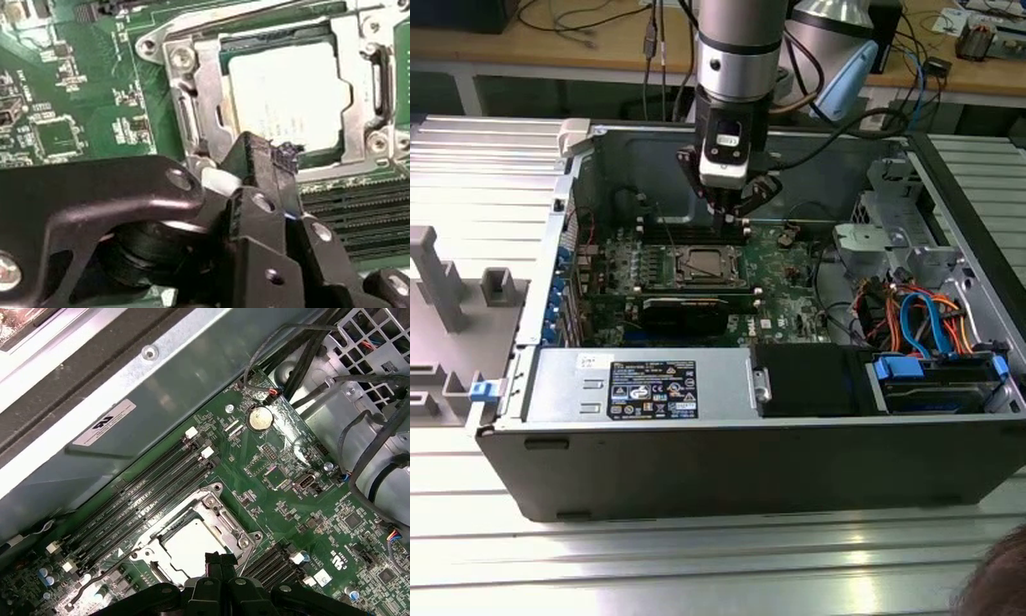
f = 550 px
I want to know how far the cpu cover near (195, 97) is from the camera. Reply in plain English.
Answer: Roughly 21.0 cm.
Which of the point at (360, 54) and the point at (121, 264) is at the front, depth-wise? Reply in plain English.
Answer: The closer one is the point at (121, 264).
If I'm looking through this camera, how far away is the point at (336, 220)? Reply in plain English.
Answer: The point at (336, 220) sits about 23.7 cm away.
